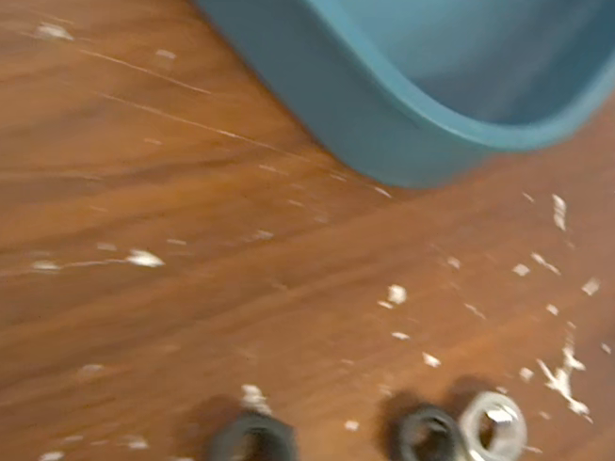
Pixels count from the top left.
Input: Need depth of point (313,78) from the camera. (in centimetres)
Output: Roughly 18.8 cm
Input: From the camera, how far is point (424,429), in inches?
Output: Roughly 7.9 in
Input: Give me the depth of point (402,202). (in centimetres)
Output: Roughly 22.5 cm
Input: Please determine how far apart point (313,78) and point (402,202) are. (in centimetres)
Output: Roughly 5.8 cm
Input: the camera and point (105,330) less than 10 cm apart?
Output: No
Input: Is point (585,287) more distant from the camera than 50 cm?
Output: No
